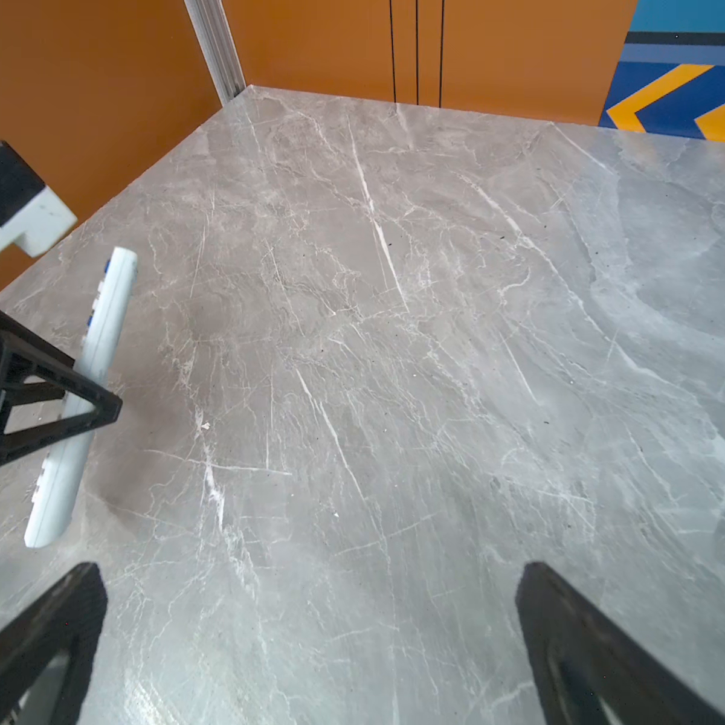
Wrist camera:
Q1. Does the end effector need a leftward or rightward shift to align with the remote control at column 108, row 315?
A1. left

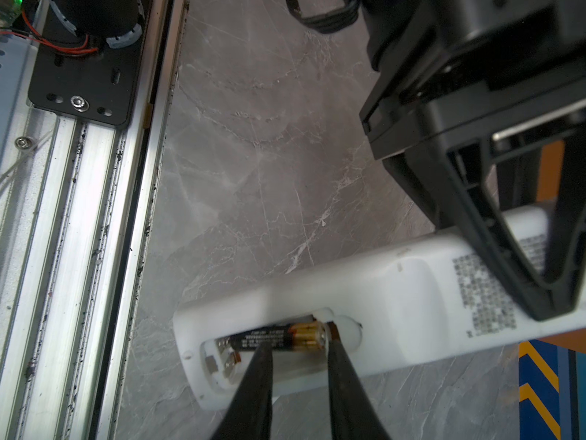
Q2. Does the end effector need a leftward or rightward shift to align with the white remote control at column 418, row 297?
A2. right

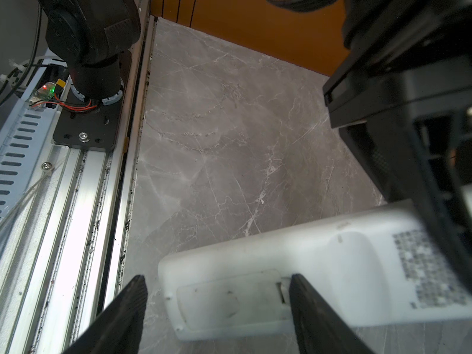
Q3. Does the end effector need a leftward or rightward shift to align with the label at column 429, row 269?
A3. right

